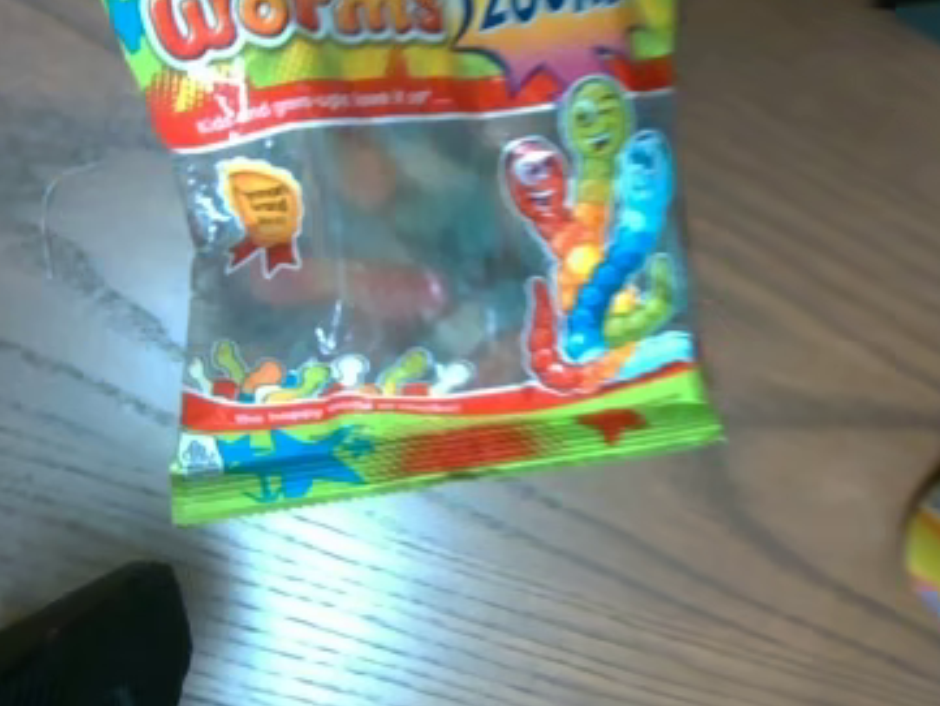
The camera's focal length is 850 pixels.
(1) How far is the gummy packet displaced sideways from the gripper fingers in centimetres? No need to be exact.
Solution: That's 4 cm to the left.
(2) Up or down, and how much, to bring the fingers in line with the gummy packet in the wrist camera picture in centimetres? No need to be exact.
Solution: Around 5 cm up, I think.
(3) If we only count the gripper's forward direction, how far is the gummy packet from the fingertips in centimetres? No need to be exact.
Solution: It's 12 cm.
